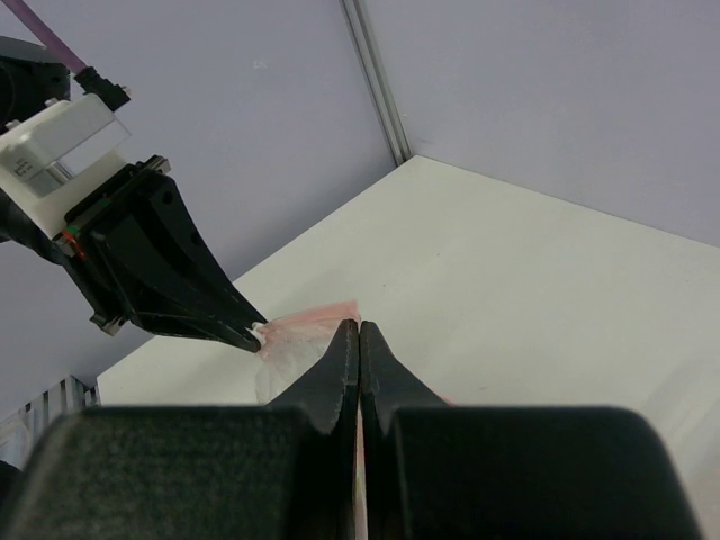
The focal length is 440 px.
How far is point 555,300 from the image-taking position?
1.698ft

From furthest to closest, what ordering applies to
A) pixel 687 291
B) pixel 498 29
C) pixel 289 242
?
pixel 289 242
pixel 498 29
pixel 687 291

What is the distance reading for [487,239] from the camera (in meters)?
0.64

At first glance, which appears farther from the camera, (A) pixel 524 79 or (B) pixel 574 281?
(A) pixel 524 79

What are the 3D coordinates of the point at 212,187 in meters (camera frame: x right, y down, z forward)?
(-0.256, -0.147, 0.738)

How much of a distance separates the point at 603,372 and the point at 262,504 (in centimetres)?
47.8

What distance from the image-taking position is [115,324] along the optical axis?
0.28 m

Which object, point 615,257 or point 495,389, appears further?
point 615,257

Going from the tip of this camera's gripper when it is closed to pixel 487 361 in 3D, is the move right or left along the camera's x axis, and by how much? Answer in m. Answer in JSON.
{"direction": "right", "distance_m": 0.138}

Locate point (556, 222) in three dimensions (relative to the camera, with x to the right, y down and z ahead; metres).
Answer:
(0.268, -0.074, 0.614)

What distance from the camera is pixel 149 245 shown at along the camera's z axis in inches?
9.69

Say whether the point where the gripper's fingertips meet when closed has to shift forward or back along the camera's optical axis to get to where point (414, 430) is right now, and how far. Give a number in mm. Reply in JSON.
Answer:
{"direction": "back", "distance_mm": 117}

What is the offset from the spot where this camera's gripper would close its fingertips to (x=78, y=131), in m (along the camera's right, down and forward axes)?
(-0.123, -0.082, 0.041)

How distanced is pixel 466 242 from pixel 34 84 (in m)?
0.53

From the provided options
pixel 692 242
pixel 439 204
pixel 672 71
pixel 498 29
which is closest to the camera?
pixel 672 71

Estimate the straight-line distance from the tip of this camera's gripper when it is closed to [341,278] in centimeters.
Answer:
53.6

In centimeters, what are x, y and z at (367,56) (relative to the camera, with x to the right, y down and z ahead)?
(0.5, -38.8, 77.9)

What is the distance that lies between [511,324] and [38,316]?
692 millimetres

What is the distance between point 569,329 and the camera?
483 millimetres

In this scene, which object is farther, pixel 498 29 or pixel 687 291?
pixel 498 29

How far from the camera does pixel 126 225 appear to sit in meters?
0.23

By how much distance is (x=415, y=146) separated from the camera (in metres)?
0.88

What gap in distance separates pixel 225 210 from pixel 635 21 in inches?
24.69

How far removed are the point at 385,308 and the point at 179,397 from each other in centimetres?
31.2

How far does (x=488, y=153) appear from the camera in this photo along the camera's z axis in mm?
713

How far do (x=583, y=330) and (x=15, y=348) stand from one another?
80.3 cm

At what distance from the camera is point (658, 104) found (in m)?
0.45
